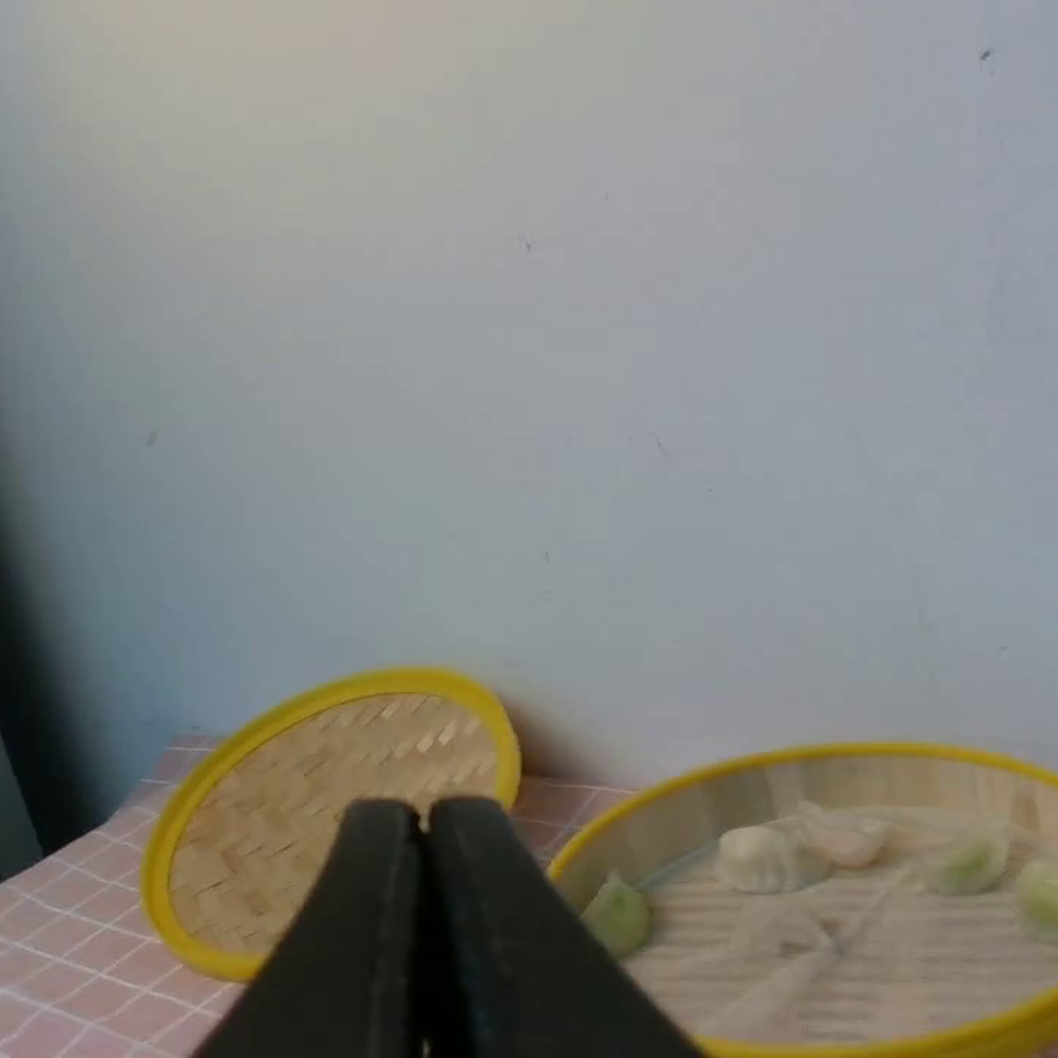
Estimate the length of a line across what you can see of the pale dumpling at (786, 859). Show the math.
Real span ≈ 5.3 cm
Endpoints: (717, 859), (825, 859)
Span in pixels = 825 − 717 = 108 px
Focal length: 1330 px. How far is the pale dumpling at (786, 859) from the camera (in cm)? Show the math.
Depth = focal length × real span ÷ span in pixels = 1330 × 5.3 ÷ 108 = 65.3 cm
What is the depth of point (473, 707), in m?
0.901
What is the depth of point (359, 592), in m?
0.985
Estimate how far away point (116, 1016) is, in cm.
81.9
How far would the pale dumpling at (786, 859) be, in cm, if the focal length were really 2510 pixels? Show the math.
Depth = focal length × real span ÷ span in pixels = 2510 × 5.3 ÷ 108 = 123.2 cm
